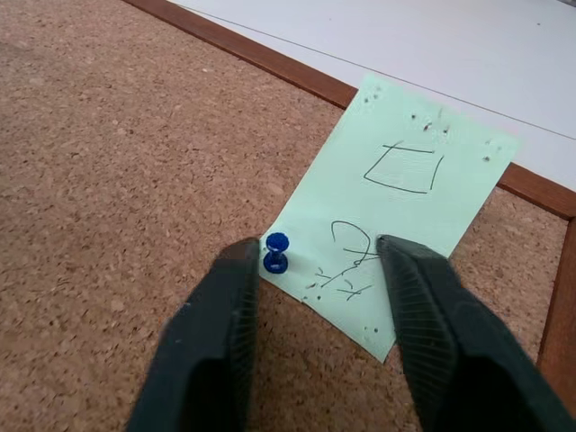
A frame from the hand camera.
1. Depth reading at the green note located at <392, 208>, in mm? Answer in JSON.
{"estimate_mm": 106}
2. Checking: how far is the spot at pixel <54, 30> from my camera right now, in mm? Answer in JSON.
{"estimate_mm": 183}
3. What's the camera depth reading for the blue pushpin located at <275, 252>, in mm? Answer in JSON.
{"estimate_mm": 99}
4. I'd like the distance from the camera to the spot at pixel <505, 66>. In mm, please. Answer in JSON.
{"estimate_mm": 237}
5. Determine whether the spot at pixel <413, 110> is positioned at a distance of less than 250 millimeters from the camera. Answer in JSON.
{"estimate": true}
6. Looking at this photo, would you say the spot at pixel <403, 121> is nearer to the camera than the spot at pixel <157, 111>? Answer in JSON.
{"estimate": true}
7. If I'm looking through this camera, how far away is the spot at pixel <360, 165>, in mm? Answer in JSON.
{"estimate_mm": 109}
